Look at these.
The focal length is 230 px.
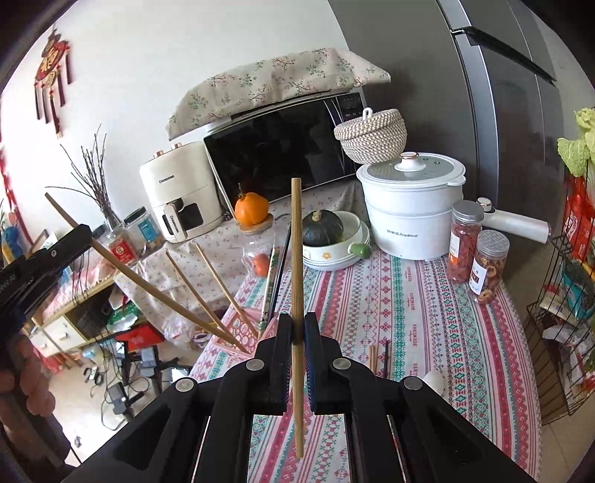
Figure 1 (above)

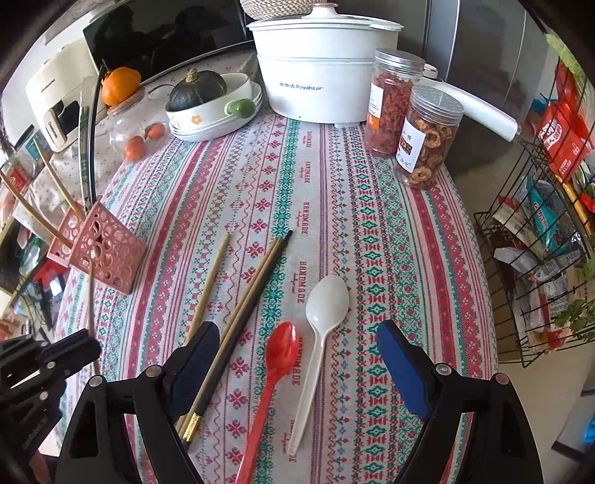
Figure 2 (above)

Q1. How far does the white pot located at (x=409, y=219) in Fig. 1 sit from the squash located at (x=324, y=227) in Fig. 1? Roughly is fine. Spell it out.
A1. One hundred seventy-four millimetres.

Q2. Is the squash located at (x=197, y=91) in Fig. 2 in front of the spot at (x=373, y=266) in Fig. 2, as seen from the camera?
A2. No.

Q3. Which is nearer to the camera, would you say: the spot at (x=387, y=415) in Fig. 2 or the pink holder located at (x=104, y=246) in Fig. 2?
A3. The spot at (x=387, y=415) in Fig. 2.

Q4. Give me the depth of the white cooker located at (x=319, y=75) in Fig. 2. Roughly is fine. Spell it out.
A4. Two hundred nineteen millimetres.

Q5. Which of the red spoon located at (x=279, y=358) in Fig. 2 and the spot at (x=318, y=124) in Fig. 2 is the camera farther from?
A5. The spot at (x=318, y=124) in Fig. 2.

